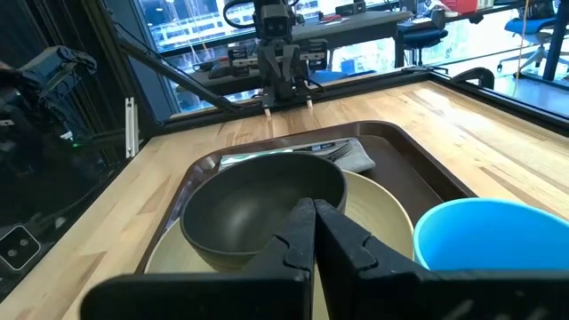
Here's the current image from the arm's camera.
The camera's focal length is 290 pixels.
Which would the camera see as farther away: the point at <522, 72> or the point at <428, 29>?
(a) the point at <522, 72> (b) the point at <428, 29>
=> (a)
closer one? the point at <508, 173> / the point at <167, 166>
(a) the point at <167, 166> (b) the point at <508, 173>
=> (b)
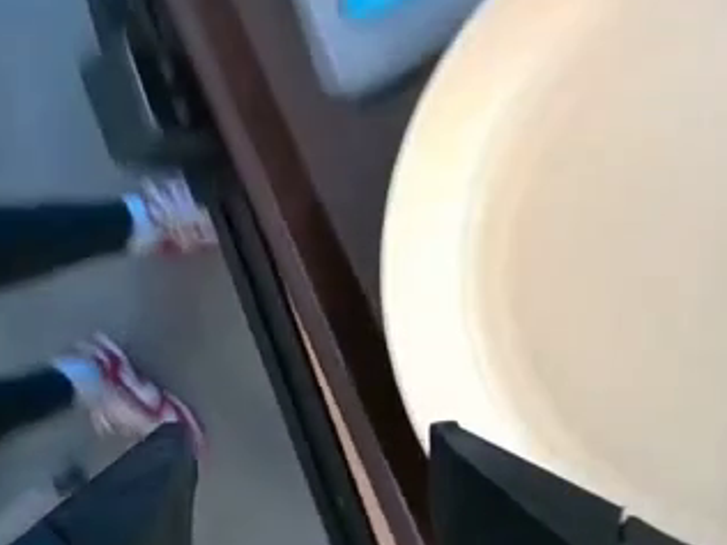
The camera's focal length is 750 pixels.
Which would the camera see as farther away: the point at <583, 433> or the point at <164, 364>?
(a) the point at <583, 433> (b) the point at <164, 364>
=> (b)
